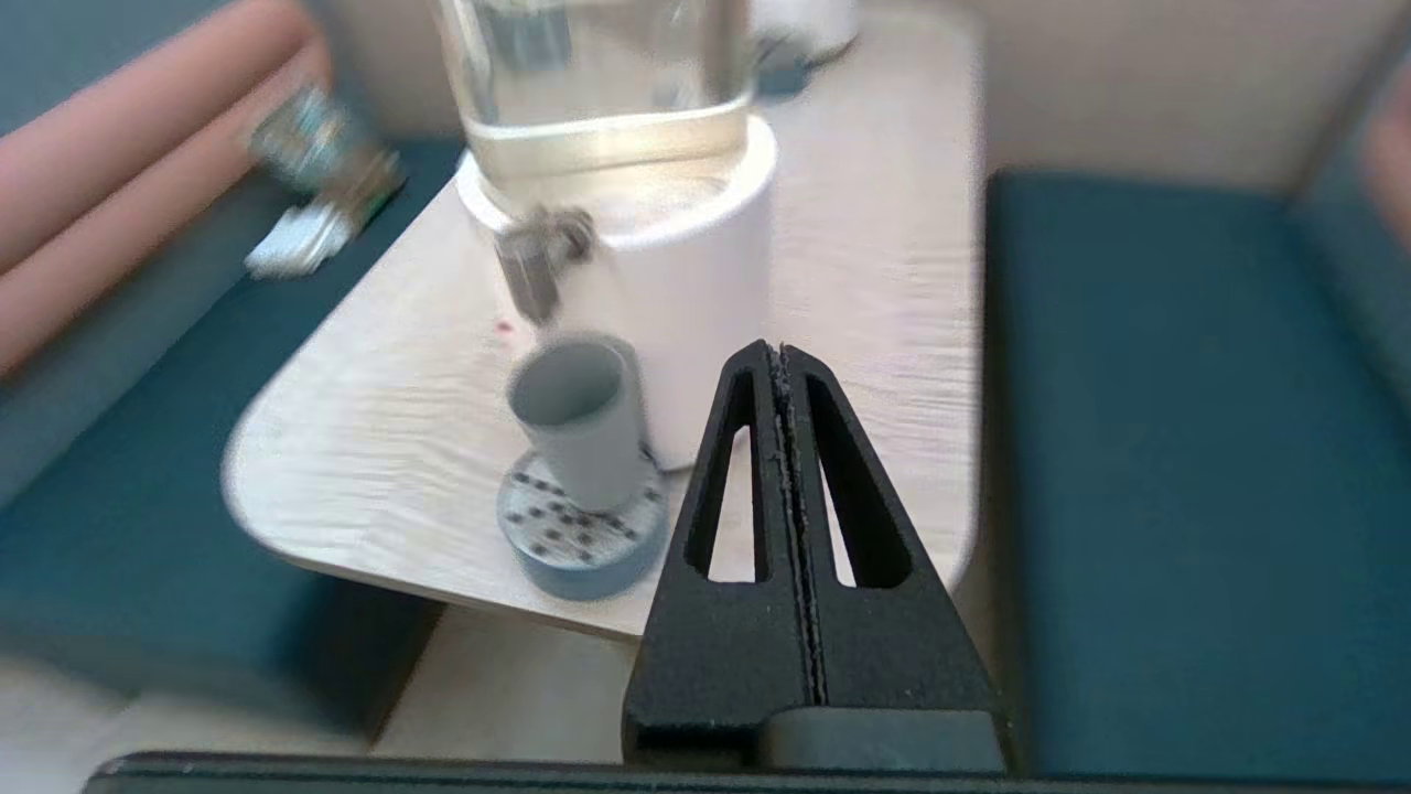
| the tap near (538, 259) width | 4.0 cm |
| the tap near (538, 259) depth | 38.4 cm |
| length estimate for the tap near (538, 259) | 5.7 cm |
